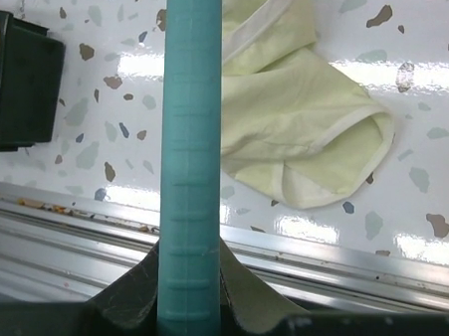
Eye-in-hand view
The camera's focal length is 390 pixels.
Is the spot at pixel (81, 151) more remote from the camera than the spot at pixel (444, 278)?
Yes

By what amount is the spot at pixel (68, 72) deeper than the spot at pixel (267, 196)?
5.8cm

Which is closer to where the photo was taken from, the spot at pixel (38, 278) or the spot at pixel (440, 250)?
The spot at pixel (440, 250)

